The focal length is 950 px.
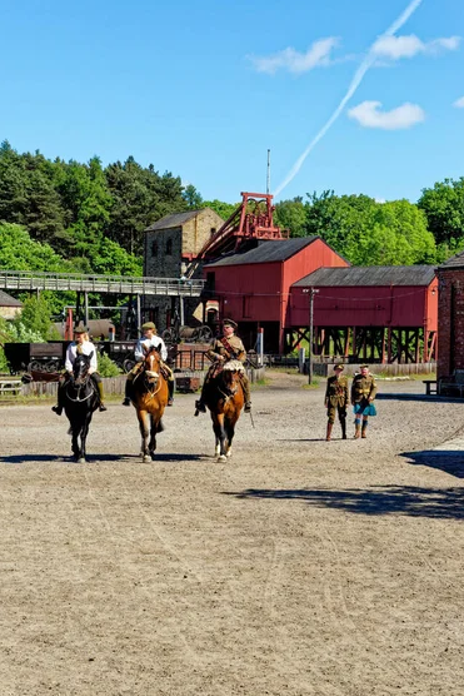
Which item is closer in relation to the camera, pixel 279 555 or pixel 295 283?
pixel 279 555

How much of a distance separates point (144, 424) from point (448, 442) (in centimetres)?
844

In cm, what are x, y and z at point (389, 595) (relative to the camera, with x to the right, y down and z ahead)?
(139, 218, 838)

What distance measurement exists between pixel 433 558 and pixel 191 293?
67521mm

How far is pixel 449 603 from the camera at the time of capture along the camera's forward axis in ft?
26.6

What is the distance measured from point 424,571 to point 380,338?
210 ft

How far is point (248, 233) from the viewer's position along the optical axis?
7984 centimetres

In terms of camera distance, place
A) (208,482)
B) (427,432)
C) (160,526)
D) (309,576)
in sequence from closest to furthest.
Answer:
1. (309,576)
2. (160,526)
3. (208,482)
4. (427,432)

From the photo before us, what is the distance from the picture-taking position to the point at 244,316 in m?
72.7

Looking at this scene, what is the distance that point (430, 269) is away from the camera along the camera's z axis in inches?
2488

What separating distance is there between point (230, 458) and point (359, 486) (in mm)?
3732

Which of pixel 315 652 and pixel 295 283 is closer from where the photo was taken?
pixel 315 652

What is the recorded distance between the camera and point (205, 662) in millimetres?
6533

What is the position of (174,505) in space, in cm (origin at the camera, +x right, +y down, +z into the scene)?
(-78, 213, 1281)

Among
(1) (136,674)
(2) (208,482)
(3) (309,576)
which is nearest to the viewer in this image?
(1) (136,674)

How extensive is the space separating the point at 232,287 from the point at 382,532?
63.6m

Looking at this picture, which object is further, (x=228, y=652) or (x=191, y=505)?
(x=191, y=505)

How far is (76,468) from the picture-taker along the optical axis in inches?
640

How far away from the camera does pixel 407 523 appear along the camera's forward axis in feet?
38.4

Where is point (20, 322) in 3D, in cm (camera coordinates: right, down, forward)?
(-1207, -146, 5405)

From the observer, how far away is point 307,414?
102ft

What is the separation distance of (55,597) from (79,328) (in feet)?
28.2

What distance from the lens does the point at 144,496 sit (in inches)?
533
